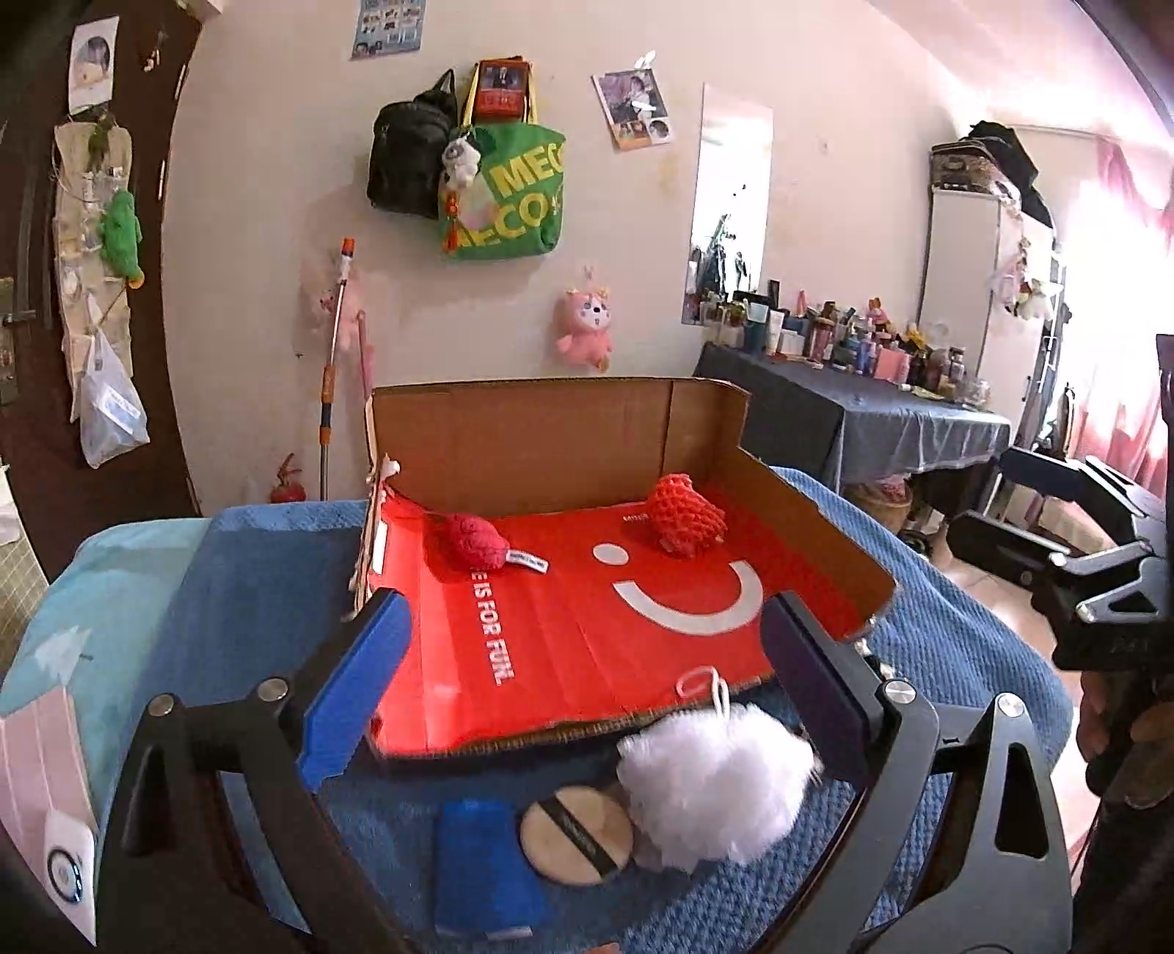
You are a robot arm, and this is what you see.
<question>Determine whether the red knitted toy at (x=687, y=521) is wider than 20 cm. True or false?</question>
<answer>false</answer>
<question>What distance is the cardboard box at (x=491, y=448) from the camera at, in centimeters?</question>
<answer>around 40.5 cm</answer>
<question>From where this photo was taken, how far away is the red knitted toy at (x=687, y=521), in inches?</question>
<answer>around 15.6 in</answer>
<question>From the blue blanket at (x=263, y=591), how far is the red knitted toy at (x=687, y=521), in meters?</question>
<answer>around 0.374 m</answer>
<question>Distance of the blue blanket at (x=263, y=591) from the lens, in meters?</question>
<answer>around 0.295 m</answer>
